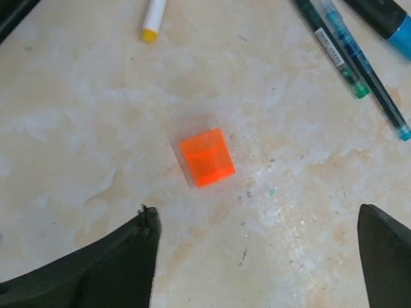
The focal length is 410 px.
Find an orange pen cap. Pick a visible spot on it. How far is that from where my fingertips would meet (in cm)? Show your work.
Where the fingertips would meet: pixel (262, 215), depth ≈ 14.9 cm
Orange pen cap: pixel (207, 158), depth ≈ 24.7 cm
Forward = object depth - fingertip depth = 24.7 - 14.9 = 9.8 cm
Right of the fingertips ≈ -3.3 cm
Down from the fingertips ≈ -2.2 cm
Distance = √(forward² + right² + down²) = √(9.8² + (-3.3)² + (-2.2)²) = 10.6 cm
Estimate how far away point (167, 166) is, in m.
0.252
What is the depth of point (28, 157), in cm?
22.6
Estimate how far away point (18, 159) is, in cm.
22.4
